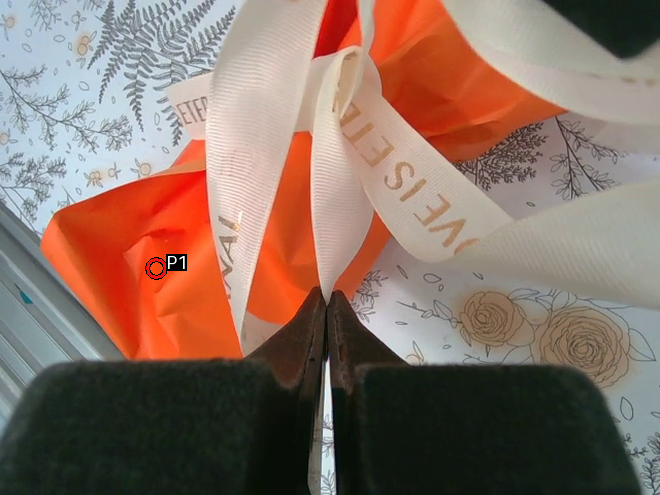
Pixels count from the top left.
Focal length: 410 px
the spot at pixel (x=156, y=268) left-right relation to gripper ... left
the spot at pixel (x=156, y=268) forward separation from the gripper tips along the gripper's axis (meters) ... 0.03
